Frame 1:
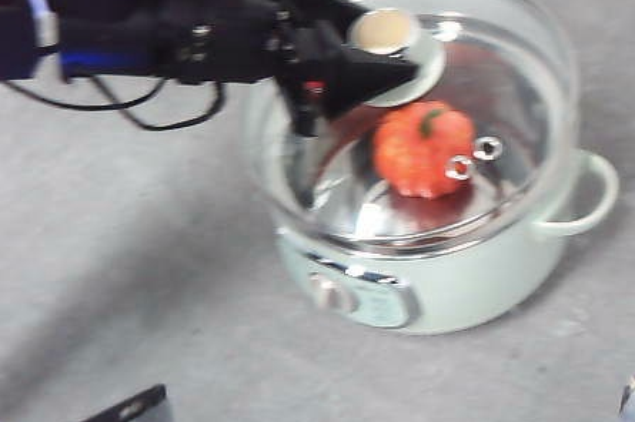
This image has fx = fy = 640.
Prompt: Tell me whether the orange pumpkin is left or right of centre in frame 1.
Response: right

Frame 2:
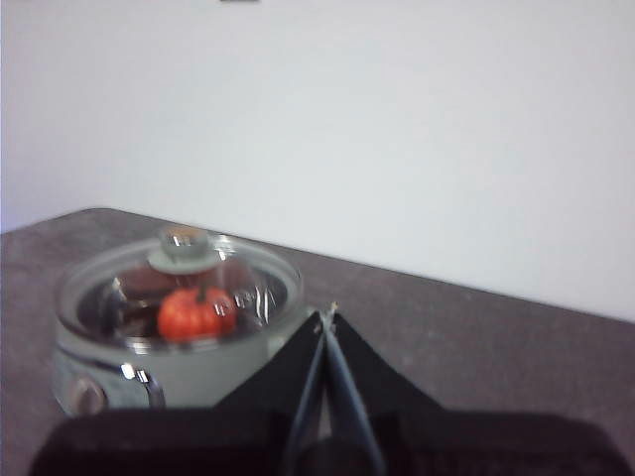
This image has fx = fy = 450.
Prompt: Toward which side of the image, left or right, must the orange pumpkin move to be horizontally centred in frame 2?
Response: right

